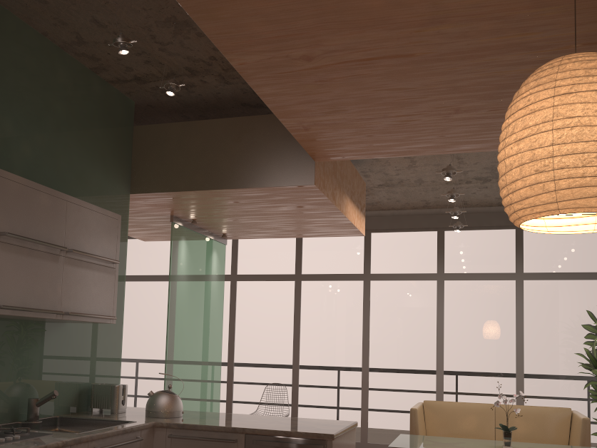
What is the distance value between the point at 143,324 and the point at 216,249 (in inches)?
139

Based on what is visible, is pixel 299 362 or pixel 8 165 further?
pixel 299 362

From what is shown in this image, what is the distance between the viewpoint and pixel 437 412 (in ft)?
23.5

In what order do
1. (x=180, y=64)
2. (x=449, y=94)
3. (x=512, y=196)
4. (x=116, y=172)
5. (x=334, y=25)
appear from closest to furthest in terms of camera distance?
(x=512, y=196) → (x=334, y=25) → (x=449, y=94) → (x=180, y=64) → (x=116, y=172)

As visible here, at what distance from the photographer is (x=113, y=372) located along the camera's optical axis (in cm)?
479

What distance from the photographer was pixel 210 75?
480cm

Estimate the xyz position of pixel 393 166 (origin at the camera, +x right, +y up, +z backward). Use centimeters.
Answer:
(103, 61, -696)

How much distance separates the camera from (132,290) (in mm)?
9971

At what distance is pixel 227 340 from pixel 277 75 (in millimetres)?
6599

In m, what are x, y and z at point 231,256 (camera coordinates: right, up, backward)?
(-1.03, -0.50, -9.61)

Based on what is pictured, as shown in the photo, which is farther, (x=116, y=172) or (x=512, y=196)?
(x=116, y=172)

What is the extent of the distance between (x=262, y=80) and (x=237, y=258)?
6348mm

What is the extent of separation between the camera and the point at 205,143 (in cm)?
508

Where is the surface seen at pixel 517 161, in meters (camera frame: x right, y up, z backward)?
(0.58, 0.16, -1.70)

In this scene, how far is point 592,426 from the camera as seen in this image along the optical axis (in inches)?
307

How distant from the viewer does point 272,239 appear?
9481mm

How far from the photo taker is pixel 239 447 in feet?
12.4

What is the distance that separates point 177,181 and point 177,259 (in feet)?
3.85

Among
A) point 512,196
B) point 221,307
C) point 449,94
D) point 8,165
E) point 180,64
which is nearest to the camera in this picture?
point 512,196

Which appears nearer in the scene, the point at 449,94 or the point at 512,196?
the point at 512,196

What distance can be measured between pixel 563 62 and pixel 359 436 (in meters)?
7.62

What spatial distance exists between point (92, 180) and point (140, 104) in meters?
0.99

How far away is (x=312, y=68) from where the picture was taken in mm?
3237
